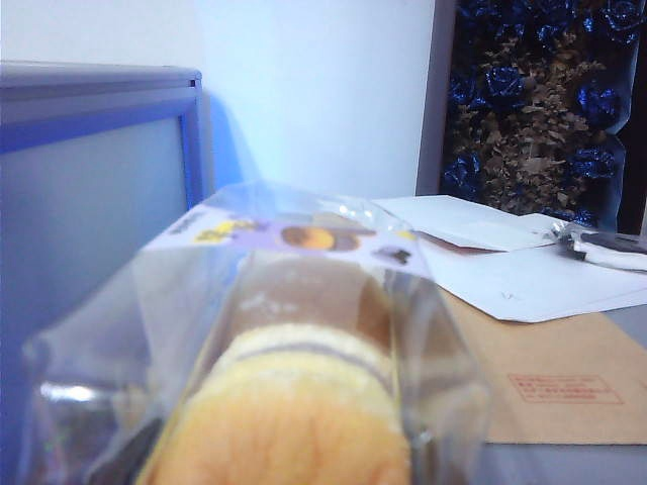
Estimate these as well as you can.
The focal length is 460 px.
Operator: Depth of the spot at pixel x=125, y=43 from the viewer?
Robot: around 607 millimeters
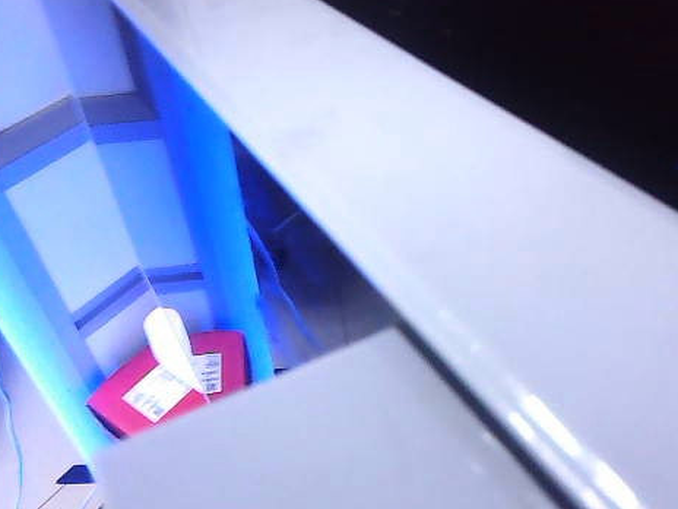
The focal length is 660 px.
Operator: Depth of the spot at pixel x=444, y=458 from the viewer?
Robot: around 60 millimeters
